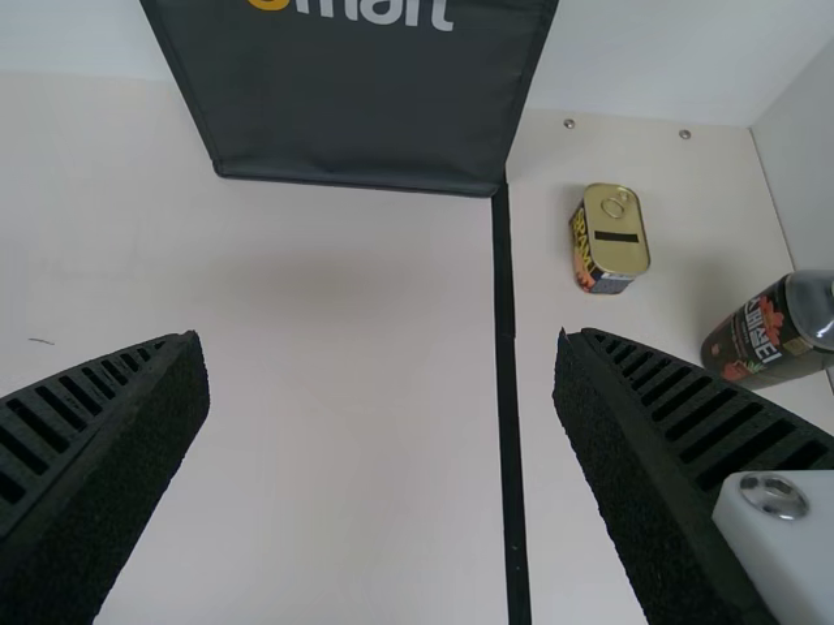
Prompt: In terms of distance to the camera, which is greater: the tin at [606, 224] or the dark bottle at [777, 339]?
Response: tin

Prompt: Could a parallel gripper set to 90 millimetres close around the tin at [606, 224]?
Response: Yes.

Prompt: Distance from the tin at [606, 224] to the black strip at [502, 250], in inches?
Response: 4.0

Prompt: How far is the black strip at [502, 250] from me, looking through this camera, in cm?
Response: 51.4

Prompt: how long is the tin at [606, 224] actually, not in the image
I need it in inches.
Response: 4.3

